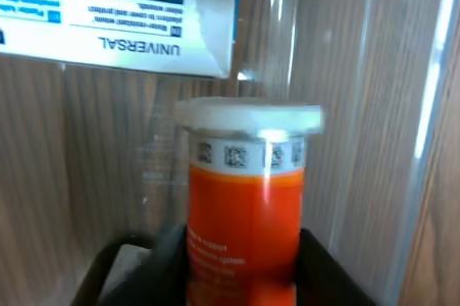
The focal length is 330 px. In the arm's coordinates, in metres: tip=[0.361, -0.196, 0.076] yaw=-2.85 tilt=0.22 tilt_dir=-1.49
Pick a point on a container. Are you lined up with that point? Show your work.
Container: pixel (249, 132)
Going straight down, the gripper lands at: (236, 241)
Gap right in the picture ~ 0.002 m
Gap up in the picture ~ 0.037 m
Picture right, in the arm's axes = (cos(yaw), sin(yaw)) = (cos(-2.85), sin(-2.85)) = (-0.958, -0.287)
Picture up, in the arm's axes = (-sin(yaw), cos(yaw)) = (0.287, -0.958)
Move = gap right * picture right + gap up * picture up = 0.002 * (-0.958, -0.287) + 0.037 * (0.287, -0.958) = (0.009, -0.036) m
New position = tip + move = (0.361, -0.196) + (0.009, -0.036) = (0.370, -0.232) m
Distance to move = sqrt(0.009**2 + (-0.036)**2) = 0.037 m
Lined up (within 0.02 m)? 0.037 >= 0.02, so no
